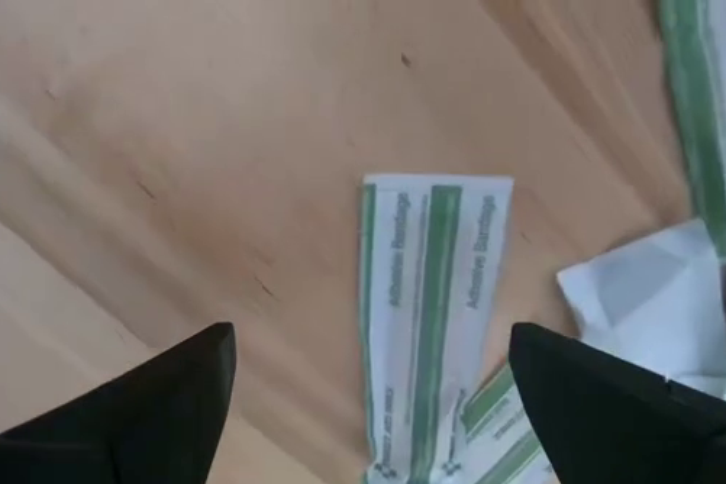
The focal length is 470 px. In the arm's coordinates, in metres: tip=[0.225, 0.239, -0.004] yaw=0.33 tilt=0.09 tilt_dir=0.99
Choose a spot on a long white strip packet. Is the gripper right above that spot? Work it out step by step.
Long white strip packet: at (434, 229)
Where the gripper would land: (374, 332)
Gap right in the picture ~ 0.013 m
Gap up in the picture ~ 0.026 m
Picture right, in the arm's axes = (cos(yaw), sin(yaw)) = (cos(0.33), sin(0.33)) = (0.946, 0.324)
Picture up, in the arm's axes = (-sin(yaw), cos(yaw)) = (-0.324, 0.946)
Move = gap right * picture right + gap up * picture up = 0.013 * (0.946, 0.324) + 0.026 * (-0.324, 0.946) = (0.004, 0.029) m
Goal = tip + move = (0.225, 0.239) + (0.004, 0.029) = (0.229, 0.268) m
Distance to move = sqrt(0.004**2 + 0.029**2) = 0.029 m
Lined up (within 0.02 m)? 0.029 >= 0.02, so no
